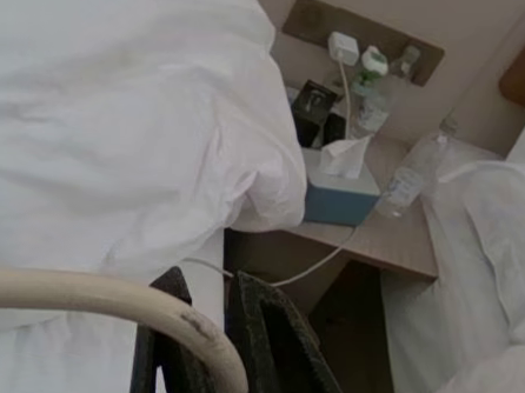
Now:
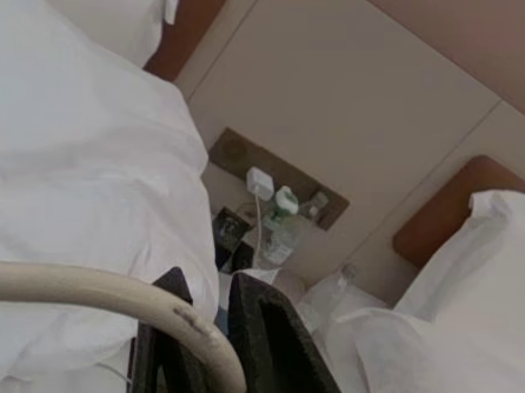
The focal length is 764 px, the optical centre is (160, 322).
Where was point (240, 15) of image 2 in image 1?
out of view
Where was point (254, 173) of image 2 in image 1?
[336, 38]
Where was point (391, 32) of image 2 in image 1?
out of view
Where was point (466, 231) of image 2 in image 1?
out of view
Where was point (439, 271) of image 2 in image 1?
out of view
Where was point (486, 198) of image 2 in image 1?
out of view
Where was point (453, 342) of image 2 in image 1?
out of view
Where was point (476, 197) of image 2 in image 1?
out of view
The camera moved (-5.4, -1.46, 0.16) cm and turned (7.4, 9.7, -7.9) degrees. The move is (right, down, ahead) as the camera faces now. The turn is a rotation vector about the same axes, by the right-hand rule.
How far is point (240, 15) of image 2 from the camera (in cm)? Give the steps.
In image 1: out of view, so can't triangulate
Depth ≈ 150.4 cm
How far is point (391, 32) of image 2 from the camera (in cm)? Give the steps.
In image 1: out of view, so can't triangulate
Depth ≈ 150.6 cm
